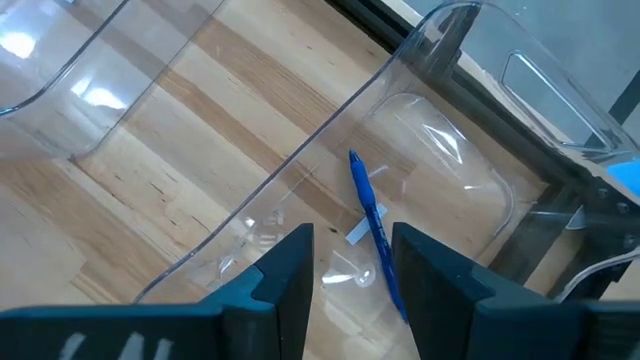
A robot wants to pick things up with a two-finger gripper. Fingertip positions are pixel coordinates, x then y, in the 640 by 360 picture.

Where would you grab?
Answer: [[353, 224], [390, 211]]

